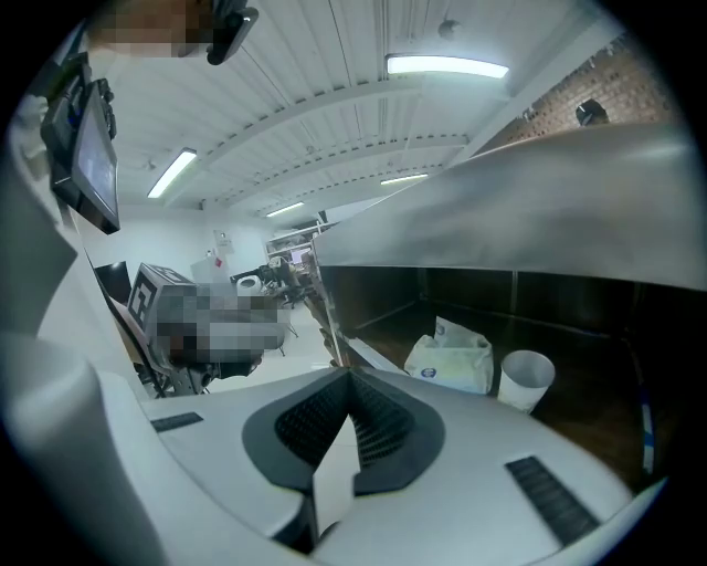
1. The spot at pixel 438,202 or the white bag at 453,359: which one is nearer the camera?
Of the spot at pixel 438,202 and the white bag at 453,359, the camera is closer to the spot at pixel 438,202.
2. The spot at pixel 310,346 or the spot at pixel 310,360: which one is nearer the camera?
Of the spot at pixel 310,346 and the spot at pixel 310,360, the camera is closer to the spot at pixel 310,360.
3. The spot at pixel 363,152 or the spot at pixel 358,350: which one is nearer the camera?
Of the spot at pixel 363,152 and the spot at pixel 358,350, the camera is closer to the spot at pixel 358,350.
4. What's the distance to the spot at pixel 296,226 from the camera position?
In camera coordinates, the spot at pixel 296,226 has a depth of 13.4 ft.
